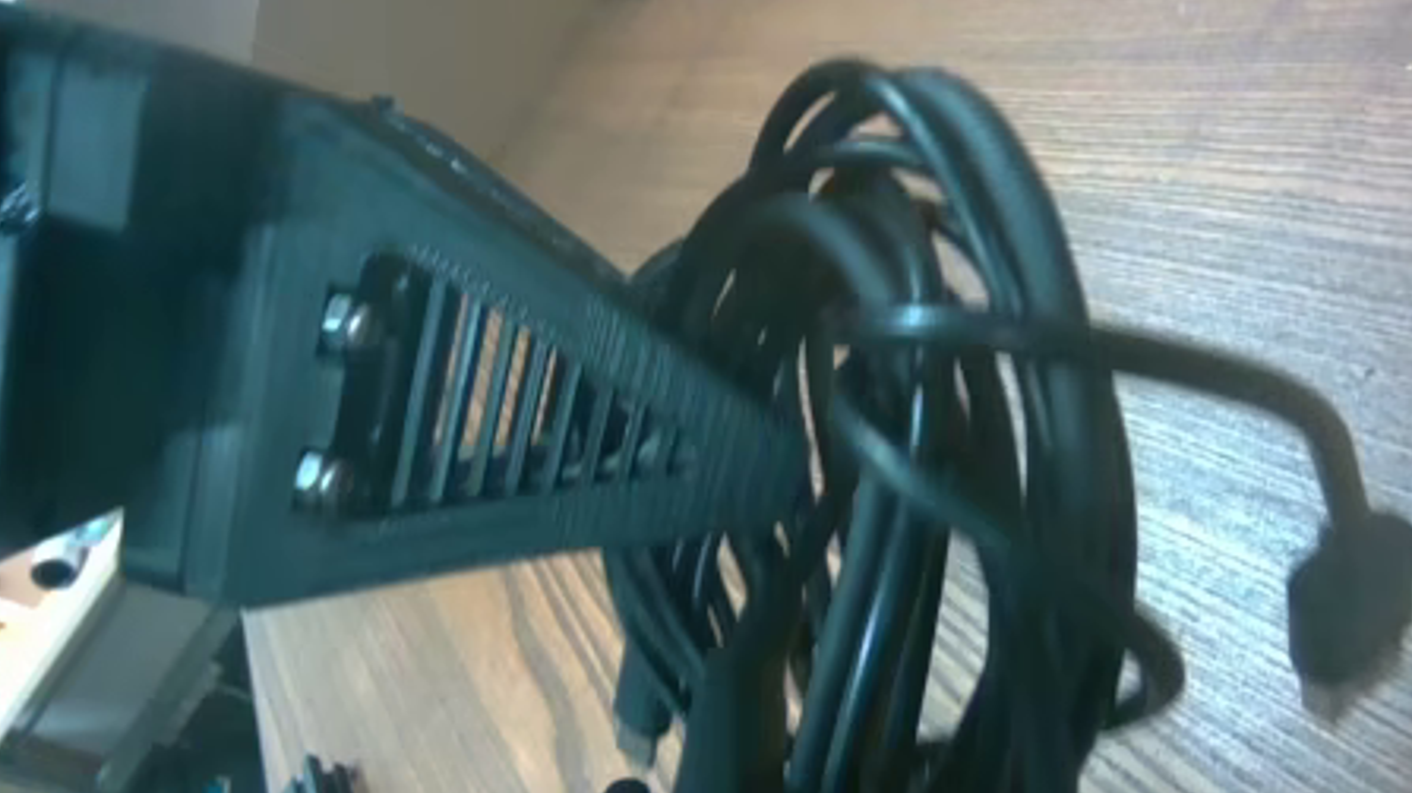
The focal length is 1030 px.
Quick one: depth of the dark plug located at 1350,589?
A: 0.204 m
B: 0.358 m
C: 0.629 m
A

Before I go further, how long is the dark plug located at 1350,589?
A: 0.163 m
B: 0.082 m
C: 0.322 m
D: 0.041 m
D

